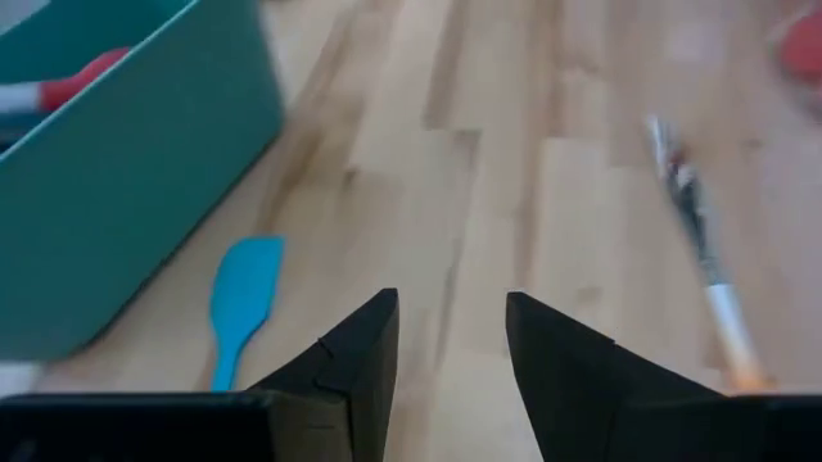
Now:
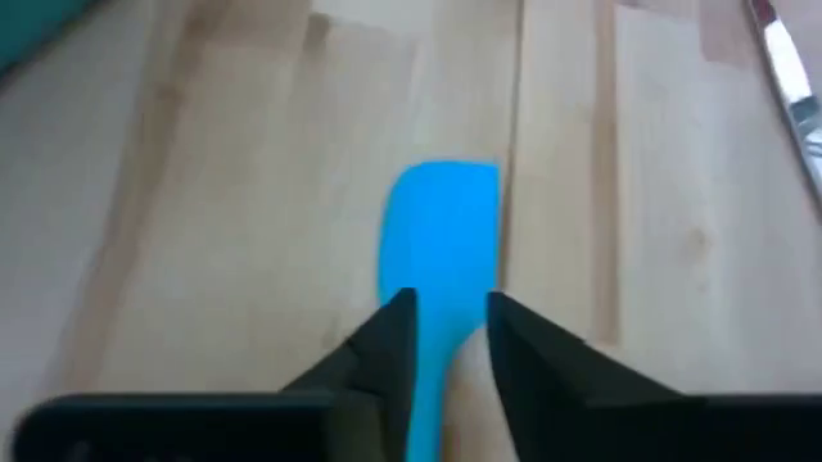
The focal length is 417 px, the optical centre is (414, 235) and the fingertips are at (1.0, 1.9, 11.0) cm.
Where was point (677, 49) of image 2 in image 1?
[588, 162]
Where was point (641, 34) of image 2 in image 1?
[562, 155]
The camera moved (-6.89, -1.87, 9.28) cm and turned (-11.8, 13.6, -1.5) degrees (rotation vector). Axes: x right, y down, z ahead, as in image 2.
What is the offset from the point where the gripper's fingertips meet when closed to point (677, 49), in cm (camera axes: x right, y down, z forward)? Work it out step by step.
Same point in image 1: (588, 162)
Lens distortion: small
Corrected for the turn = (588, 162) rotated by (11.8, -13.6, 1.5) degrees = (489, 80)
Shift in x = 489 - 677 = -188 px
Pixels from centre = 489 - 414 = 75 px
Depth = (focal length * move right - pixels from centre * move ahead) / shift = (417 * (-6.89) - 75 * 9.28) / (-188) = (-2873.13 - 696) / (-188) = -3569.13 / (-188) = 19.0 cm
Right of the camera: about 12.1 cm
Down from the camera: about -8.6 cm
From the fingertips = (right, down, depth) - fingertips = (12.1, -8.6, 19.0) - (1.0, 1.9, 11.0) = (11.1, -10.5, 8.0) cm
Is that point where the fingertips would close? no
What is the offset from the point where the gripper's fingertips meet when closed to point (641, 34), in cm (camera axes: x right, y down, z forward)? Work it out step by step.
Same point in image 1: (562, 155)
Lens distortion: small
Corrected for the turn = (562, 155) rotated by (11.8, -13.6, 1.5) degrees = (466, 71)
Shift in x = 466 - 641 = -175 px
Pixels from centre = 466 - 414 = 52 px
Depth = (focal length * move right - pixels from centre * move ahead) / shift = (417 * (-6.89) - 52 * 9.28) / (-175) = (-2873.13 - 482.56) / (-175) = -3355.69 / (-175) = 19.2 cm
Right of the camera = (x - centre x) * depth / focal length = (641 - 414) * 19.2 / 417 = 10.5 cm
Down from the camera = (y - centre y) * depth / focal length = (34 - 235) * 19.2 / 417 = -9.3 cm
From the fingertips = (right, down, depth) - fingertips = (10.5, -9.3, 19.2) - (1.0, 1.9, 11.0) = (9.5, -11.2, 8.2) cm
Is that point where the fingertips would close? no
